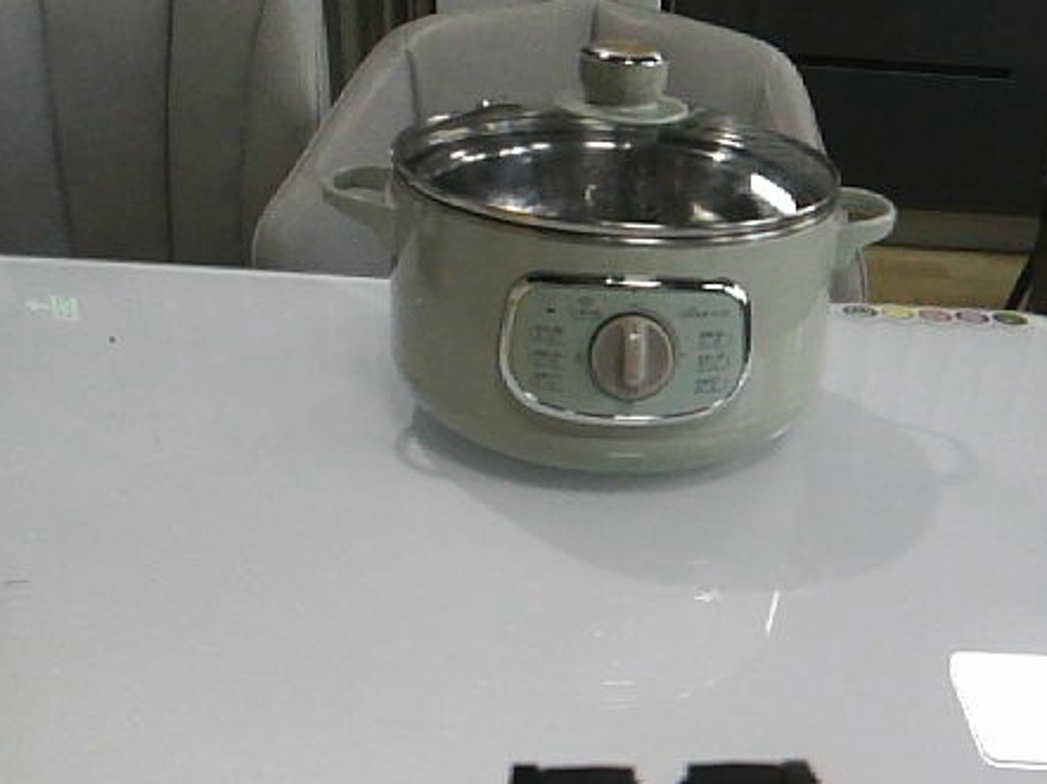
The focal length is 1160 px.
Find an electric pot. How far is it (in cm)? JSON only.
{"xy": [617, 256], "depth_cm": 53.5}
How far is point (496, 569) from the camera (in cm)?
54.2
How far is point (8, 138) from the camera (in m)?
1.383
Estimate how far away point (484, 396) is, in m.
0.580
